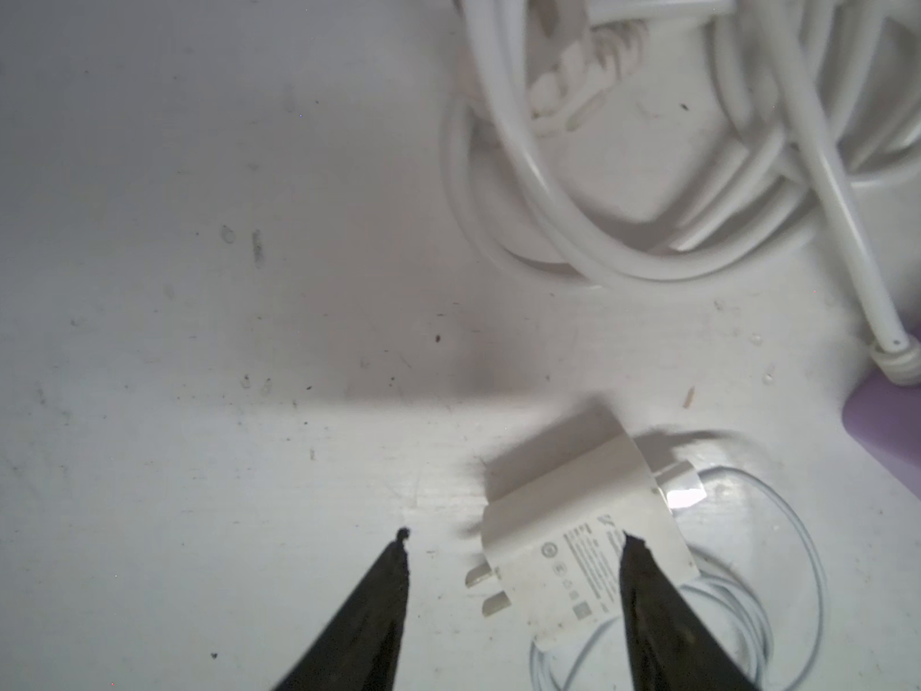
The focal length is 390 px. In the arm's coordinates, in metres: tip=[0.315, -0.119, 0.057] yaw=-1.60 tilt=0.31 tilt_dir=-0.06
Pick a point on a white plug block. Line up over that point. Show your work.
White plug block: pixel (552, 528)
Spot straight below the gripper: (504, 460)
Offset right in the image ≈ 0.014 m
Offset up in the image ≈ -0.011 m
Image right, in the arm's axes = (cos(yaw), sin(yaw)) = (cos(-1.60), sin(-1.60)) = (-0.029, -1.000)
Image up, in the arm's axes = (-sin(yaw), cos(yaw)) = (1.000, -0.029)
Move = offset right · image right + offset up · image up = 0.014 · (-0.029, -1.000) + (-0.011) · (1.000, -0.029) = (-0.011, -0.014) m
Goal = tip + move = (0.315, -0.119) + (-0.011, -0.014) = (0.304, -0.133) m
Distance to move = √((-0.011)² + (-0.014)²) = 0.018 m
Lined up before the move (within 0.02 m)? 0.018 < 0.02, so yes
